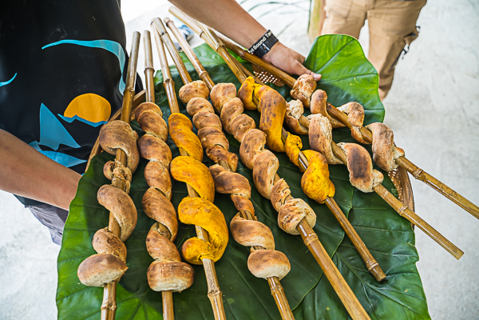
Looking at this photo, what's the depth of the large green leaf at pixel (232, 266)? Give it in inches.
roughly 22.5 in
Looking at this photo, what's the depth of the black wristband? Give it in inches.
roughly 35.4 in
Looking at this photo, what's the depth of the golden brown bread at pixel (162, 206)? Give it in inches.
roughly 22.6 in
What does the large green leaf at pixel (232, 266) measure across? Give it in inches.
roughly 21.2 in
